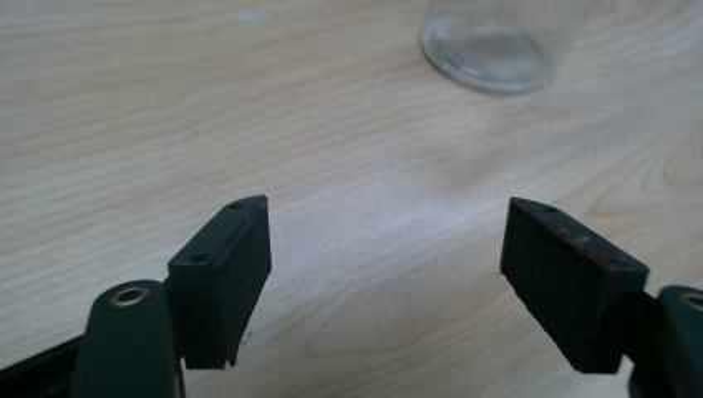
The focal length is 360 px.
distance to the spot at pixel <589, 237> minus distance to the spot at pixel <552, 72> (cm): -12.6
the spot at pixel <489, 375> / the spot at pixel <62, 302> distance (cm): 13.8
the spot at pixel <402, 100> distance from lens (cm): 17.9
